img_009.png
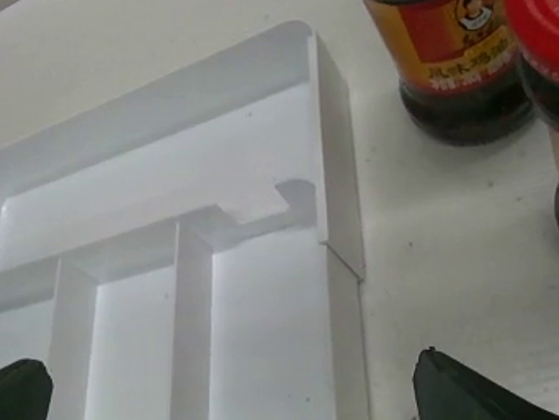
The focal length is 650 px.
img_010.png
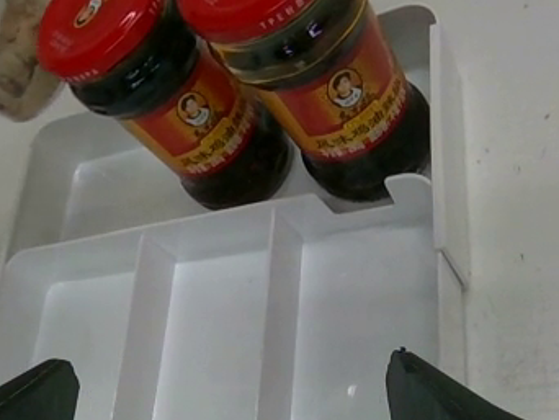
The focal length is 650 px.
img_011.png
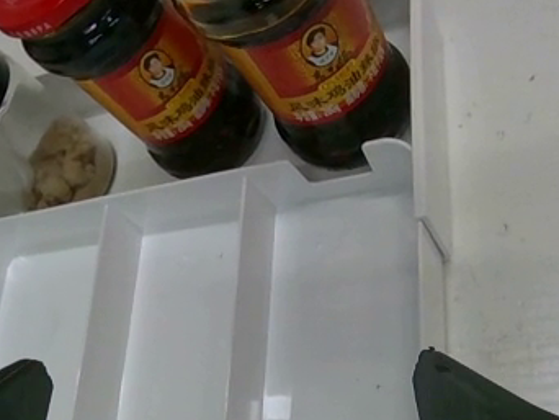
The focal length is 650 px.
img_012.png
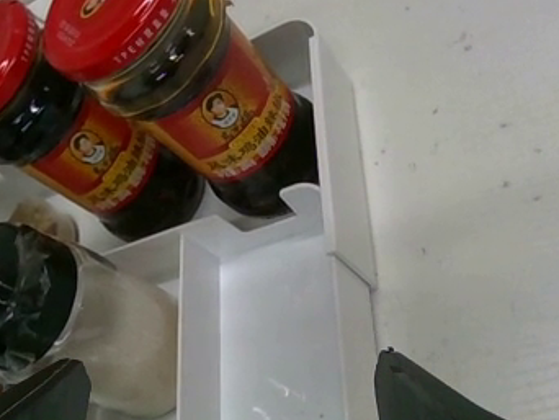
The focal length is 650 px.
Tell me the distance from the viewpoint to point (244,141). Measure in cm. Approx. 28 cm.
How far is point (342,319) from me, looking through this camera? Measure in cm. Approx. 25 cm.
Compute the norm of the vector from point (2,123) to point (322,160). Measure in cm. Approx. 14 cm.
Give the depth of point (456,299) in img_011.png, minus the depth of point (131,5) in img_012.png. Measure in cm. 4 cm.
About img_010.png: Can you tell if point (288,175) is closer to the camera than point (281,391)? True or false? False.
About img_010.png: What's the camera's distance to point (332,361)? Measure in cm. Approx. 29 cm.
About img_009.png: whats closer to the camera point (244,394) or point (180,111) Point (244,394).
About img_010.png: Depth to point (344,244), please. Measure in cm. Approx. 32 cm.
